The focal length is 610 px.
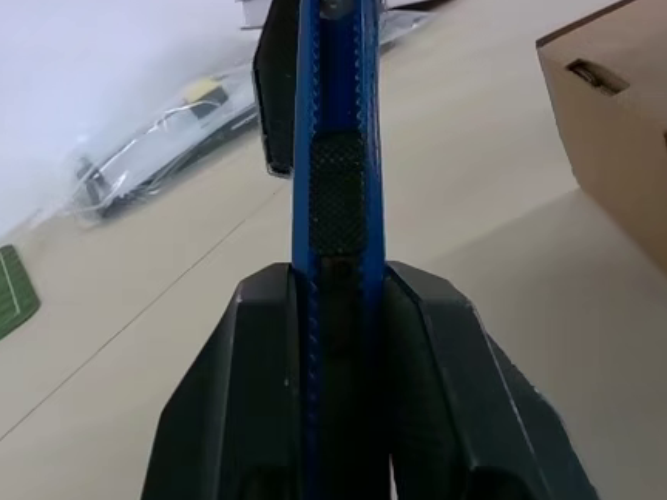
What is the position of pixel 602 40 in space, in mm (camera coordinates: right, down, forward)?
(87, -68, 200)

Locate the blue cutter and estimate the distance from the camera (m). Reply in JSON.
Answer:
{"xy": [332, 184], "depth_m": 0.094}

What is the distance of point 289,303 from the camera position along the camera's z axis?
79 millimetres

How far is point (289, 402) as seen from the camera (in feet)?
0.206

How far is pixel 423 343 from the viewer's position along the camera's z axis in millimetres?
72

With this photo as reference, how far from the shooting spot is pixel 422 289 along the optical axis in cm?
8.2

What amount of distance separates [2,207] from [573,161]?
0.563m

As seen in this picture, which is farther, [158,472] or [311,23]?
[311,23]

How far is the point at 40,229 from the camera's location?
0.601 meters

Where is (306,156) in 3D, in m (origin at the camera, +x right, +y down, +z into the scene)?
(-0.004, -0.015, 0.097)

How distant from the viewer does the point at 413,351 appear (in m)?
0.073

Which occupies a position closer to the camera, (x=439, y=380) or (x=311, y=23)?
(x=439, y=380)

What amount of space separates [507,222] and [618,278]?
2.37 inches

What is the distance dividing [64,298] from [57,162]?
0.807 ft

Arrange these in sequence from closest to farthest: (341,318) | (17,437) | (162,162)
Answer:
(341,318)
(17,437)
(162,162)

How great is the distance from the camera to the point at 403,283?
85 millimetres

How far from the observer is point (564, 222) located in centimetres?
22.7

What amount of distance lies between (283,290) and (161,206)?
458mm
